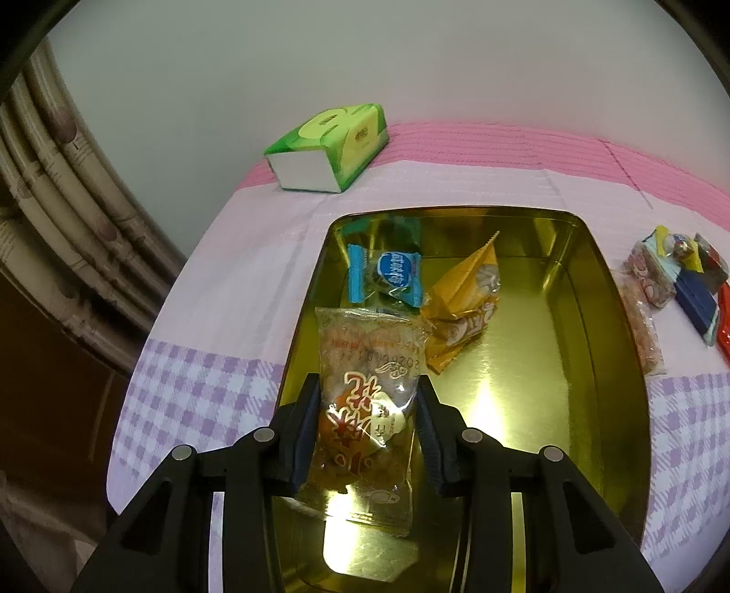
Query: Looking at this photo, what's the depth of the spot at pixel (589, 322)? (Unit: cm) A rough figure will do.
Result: ~14 centimeters
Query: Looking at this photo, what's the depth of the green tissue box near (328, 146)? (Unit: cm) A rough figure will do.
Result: ~24 centimeters
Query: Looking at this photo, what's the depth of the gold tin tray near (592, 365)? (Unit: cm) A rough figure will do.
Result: ~13 centimeters
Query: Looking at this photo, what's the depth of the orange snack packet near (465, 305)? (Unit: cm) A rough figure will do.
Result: ~14 centimeters
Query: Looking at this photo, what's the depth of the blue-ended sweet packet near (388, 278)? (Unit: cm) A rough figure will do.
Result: ~18 centimeters
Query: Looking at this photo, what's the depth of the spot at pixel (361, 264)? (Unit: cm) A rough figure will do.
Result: ~19 centimeters
